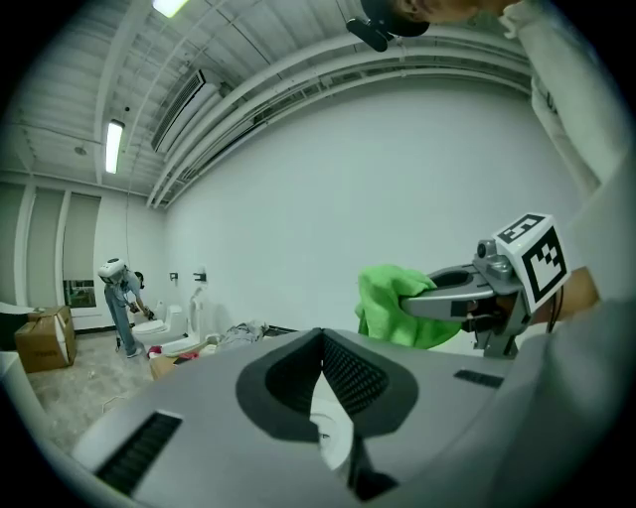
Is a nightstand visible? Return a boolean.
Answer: False
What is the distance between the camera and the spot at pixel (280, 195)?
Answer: 1071 mm.
